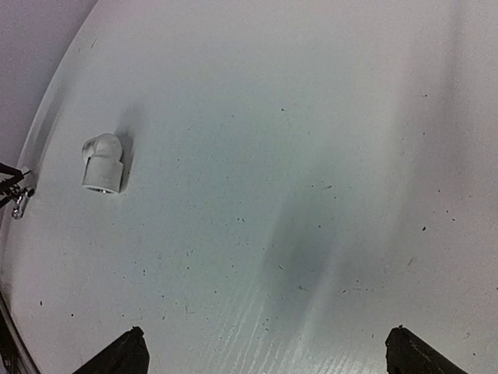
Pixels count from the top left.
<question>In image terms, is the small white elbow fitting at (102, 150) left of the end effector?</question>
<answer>yes</answer>
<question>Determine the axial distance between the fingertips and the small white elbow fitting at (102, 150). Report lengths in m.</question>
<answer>0.178 metres</answer>
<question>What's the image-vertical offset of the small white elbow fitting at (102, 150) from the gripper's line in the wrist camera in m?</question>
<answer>0.025 metres up</answer>
